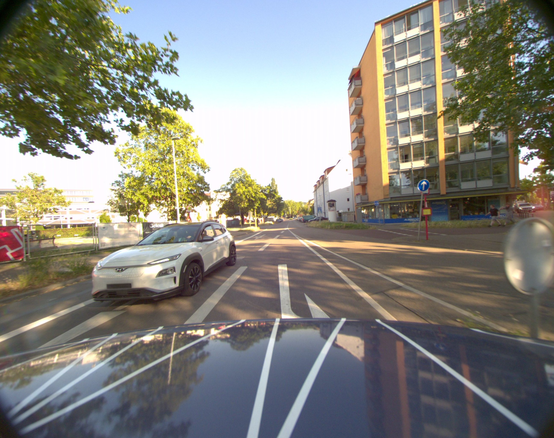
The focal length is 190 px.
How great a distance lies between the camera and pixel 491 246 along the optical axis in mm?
8412

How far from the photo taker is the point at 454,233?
1326 centimetres

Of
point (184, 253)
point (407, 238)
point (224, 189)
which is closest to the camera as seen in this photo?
point (184, 253)

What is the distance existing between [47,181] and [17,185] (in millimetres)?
2492

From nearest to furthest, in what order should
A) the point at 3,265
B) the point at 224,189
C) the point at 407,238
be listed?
the point at 3,265, the point at 407,238, the point at 224,189

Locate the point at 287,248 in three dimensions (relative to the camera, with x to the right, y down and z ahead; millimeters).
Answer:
(481, 1450, 10311)

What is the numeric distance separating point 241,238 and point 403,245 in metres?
13.4

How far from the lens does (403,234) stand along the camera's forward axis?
1443 cm

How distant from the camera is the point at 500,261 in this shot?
6154 millimetres

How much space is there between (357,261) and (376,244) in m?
4.64

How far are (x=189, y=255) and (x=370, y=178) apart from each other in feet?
91.5

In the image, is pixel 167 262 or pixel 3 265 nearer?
pixel 167 262

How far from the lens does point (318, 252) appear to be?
877 centimetres

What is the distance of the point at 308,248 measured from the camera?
32.4ft

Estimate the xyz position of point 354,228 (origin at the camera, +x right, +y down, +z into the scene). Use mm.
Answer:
(7934, 786, 20085)

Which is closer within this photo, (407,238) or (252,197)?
(407,238)

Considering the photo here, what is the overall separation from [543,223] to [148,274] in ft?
82.8

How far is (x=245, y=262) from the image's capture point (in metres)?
7.65

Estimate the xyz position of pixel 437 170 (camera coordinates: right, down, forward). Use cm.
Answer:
(1724, -550, 2101)

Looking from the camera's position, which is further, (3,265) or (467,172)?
(467,172)

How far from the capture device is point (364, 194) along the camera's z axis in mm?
30180

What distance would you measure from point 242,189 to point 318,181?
1951 inches

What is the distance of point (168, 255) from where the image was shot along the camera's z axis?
12.9ft
